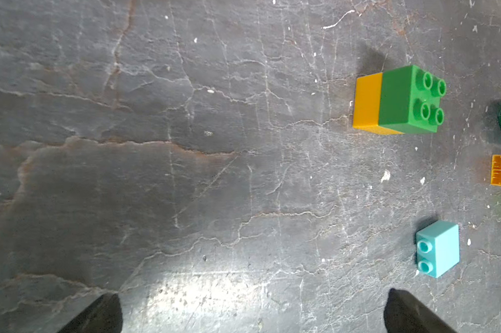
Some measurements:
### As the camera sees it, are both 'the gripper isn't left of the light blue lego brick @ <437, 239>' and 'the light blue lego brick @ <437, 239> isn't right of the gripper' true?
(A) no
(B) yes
A

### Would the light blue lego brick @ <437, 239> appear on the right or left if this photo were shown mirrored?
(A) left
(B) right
A

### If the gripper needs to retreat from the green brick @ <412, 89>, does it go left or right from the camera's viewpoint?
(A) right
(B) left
B

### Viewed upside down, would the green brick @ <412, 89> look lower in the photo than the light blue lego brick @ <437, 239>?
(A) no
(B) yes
B

